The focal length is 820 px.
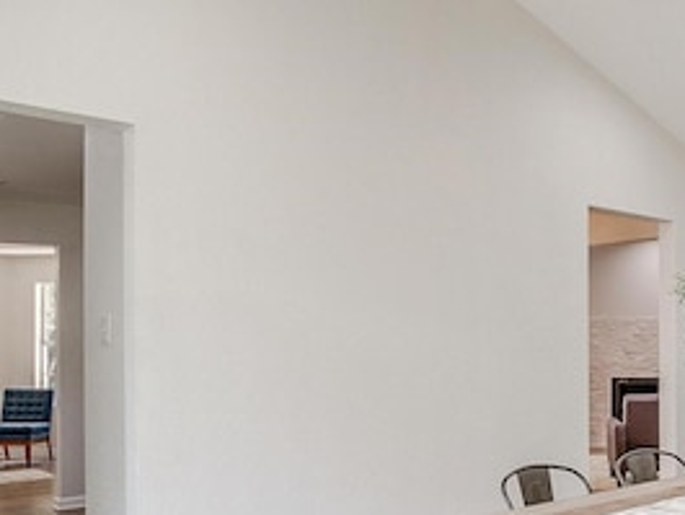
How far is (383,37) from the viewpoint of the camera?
4.02 m

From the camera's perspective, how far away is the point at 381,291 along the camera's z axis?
386 cm

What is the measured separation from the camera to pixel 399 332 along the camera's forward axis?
12.8 feet

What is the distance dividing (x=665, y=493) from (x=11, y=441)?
8.39 metres

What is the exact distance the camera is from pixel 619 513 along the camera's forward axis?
2.32 meters

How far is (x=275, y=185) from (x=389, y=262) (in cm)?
63

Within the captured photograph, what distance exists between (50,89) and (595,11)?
263 centimetres

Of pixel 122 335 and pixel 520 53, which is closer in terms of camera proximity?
pixel 122 335

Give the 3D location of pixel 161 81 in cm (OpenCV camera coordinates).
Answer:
(-64, -64, 345)

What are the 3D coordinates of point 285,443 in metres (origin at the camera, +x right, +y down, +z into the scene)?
(-0.23, 0.79, 3.54)

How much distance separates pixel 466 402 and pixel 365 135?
1368mm

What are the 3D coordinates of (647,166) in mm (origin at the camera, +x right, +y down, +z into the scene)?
(1913, -585, 5026)

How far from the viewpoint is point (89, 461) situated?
163 inches

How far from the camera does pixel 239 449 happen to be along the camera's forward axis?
3.43 meters

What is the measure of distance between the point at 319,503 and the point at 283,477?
0.71 feet

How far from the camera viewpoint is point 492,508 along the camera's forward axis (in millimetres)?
4091

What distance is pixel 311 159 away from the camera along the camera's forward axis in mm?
3740

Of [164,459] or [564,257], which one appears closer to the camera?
[164,459]

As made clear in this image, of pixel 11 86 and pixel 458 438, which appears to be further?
pixel 458 438

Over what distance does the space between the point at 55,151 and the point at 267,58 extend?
241cm

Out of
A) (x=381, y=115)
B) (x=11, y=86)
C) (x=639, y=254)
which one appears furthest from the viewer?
(x=639, y=254)

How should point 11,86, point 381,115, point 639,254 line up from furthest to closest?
point 639,254
point 381,115
point 11,86

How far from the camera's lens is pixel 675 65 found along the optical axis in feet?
14.8
